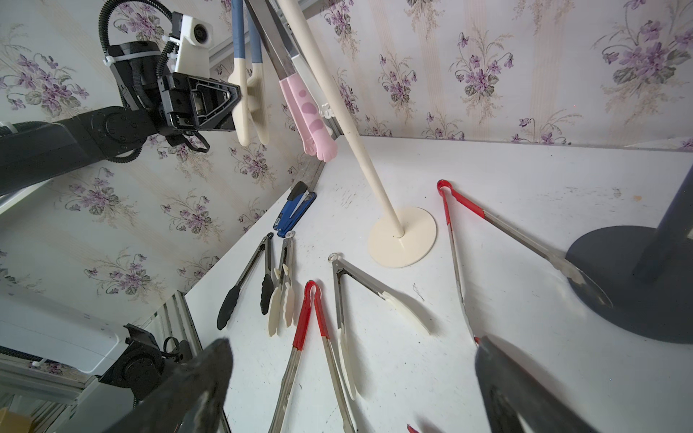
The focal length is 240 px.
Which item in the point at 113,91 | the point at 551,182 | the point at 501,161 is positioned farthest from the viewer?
the point at 113,91

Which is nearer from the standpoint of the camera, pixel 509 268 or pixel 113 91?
pixel 509 268

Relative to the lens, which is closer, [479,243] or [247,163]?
[479,243]

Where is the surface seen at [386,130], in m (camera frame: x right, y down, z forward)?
(0.122, -0.255, 0.789)

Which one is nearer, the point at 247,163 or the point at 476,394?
the point at 476,394

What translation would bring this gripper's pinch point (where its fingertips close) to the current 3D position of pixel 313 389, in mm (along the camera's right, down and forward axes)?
(-55, 197, 274)

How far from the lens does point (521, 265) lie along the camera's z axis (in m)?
0.355

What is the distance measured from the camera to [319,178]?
0.774 metres

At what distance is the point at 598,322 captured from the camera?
279 millimetres

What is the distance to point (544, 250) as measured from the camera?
340mm

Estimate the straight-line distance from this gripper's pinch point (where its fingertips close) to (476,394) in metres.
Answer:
0.282

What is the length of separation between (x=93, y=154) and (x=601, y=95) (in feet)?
2.606

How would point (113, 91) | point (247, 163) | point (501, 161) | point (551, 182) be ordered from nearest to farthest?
point (551, 182)
point (501, 161)
point (113, 91)
point (247, 163)

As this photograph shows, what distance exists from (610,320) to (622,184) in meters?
0.215

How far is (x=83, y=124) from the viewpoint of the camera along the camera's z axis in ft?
1.044

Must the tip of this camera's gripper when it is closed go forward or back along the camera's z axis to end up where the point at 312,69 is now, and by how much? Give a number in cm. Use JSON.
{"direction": "forward", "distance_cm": 19.6}

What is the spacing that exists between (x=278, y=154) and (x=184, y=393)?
2.691 ft

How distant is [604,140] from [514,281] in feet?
1.113

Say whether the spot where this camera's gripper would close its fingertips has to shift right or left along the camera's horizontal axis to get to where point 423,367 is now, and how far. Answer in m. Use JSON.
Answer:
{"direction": "right", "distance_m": 0.099}

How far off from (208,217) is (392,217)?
0.583 meters

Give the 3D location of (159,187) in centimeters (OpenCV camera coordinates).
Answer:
(-50.4, -6.9, 64.4)

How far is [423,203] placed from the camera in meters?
0.516

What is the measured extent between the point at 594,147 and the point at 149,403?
628mm

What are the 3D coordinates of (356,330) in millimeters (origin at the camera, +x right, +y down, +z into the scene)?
(12, 178, 401)

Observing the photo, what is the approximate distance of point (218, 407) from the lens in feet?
0.294

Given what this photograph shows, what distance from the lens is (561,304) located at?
0.999ft

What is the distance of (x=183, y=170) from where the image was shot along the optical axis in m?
0.670
